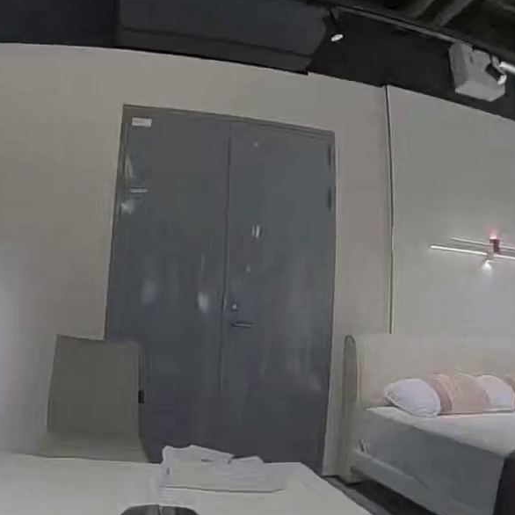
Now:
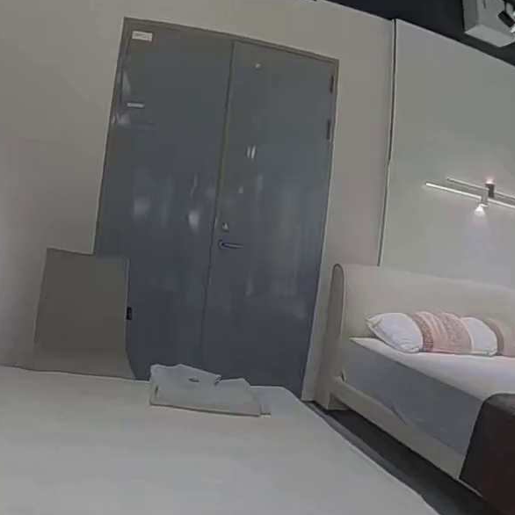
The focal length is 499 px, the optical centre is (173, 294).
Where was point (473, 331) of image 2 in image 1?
[490, 389]
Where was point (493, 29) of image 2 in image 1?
[482, 83]
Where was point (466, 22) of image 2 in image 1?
[455, 80]
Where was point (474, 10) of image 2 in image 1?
[461, 66]
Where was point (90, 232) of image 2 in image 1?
[100, 318]
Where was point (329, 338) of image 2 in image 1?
[345, 410]
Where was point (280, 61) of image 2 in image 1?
[278, 138]
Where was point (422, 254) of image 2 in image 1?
[433, 317]
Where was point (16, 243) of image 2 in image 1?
[26, 332]
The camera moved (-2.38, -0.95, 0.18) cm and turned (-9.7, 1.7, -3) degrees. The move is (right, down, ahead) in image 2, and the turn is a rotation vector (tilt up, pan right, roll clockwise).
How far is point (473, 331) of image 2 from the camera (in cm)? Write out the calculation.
In image 1: (490, 389)
Lens distortion: too large to triangulate
Estimated depth ≈ 275.5 cm
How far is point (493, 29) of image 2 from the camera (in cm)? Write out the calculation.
In image 1: (482, 83)
Lens distortion: too large to triangulate
Estimated depth ≈ 301.7 cm
